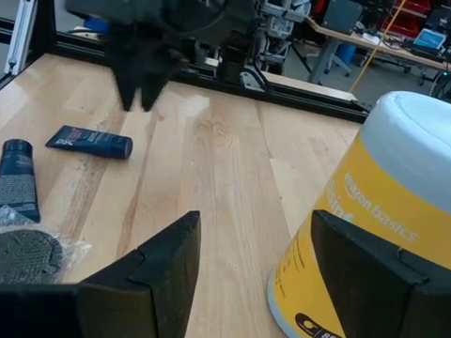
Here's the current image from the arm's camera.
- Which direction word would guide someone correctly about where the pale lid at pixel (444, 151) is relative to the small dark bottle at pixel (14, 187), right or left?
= right
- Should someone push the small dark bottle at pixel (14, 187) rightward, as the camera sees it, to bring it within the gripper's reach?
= yes
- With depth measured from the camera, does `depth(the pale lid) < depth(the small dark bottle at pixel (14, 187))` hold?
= yes
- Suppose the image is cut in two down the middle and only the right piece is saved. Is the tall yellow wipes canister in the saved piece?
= yes
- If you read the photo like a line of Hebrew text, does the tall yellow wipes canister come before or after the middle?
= before
